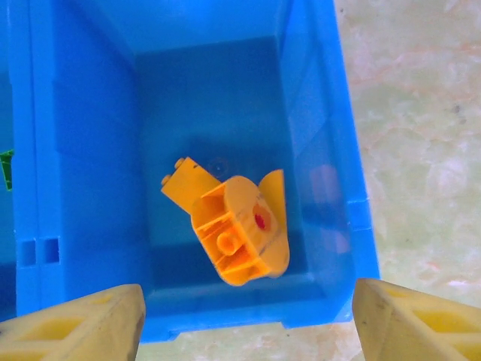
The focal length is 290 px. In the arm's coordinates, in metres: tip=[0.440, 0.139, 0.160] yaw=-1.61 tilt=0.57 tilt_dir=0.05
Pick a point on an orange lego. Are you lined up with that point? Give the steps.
Orange lego: at (239, 225)
Where the gripper would land: (255, 261)
Gap right in the picture ≈ -0.008 m
Gap up in the picture ≈ 0.021 m
Picture right, in the arm's axes = (cos(yaw), sin(yaw)) = (cos(-1.61), sin(-1.61)) = (-0.039, -0.999)
Picture up, in the arm's axes = (-sin(yaw), cos(yaw)) = (0.999, -0.039)
Move = gap right * picture right + gap up * picture up = -0.008 * (-0.039, -0.999) + 0.021 * (0.999, -0.039) = (0.021, 0.007) m
New position = tip + move = (0.440, 0.139) + (0.021, 0.007) = (0.461, 0.146) m
Distance to move = sqrt(0.021^2 + 0.007^2) = 0.022 m
Lined up (within 0.02 m)? 0.022 >= 0.02, so no
